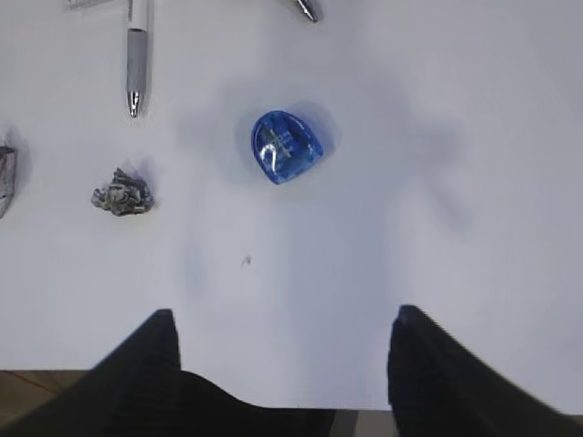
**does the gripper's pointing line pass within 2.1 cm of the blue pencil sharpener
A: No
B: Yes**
B

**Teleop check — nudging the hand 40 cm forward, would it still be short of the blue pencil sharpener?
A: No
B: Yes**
A

